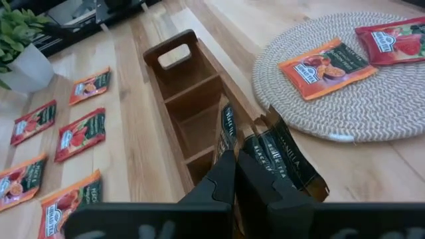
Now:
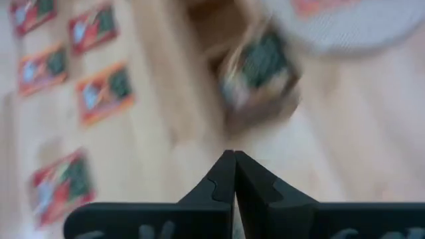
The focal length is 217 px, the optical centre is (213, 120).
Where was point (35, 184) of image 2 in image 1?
out of view
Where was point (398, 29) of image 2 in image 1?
out of view
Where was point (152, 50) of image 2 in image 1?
[137, 149]
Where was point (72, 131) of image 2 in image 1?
out of view
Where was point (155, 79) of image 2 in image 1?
[135, 184]
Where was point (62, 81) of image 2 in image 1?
[35, 191]
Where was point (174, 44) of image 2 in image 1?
[161, 140]
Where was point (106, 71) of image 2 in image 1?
[84, 176]
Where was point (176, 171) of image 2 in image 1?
out of view
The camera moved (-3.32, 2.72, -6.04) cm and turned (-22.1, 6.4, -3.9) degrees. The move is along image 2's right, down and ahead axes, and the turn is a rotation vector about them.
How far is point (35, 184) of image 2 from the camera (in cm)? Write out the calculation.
In image 1: out of view, so can't triangulate
Estimated depth ≈ 27.0 cm
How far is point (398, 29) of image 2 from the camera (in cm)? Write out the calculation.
In image 1: out of view, so can't triangulate
Estimated depth ≈ 24.4 cm
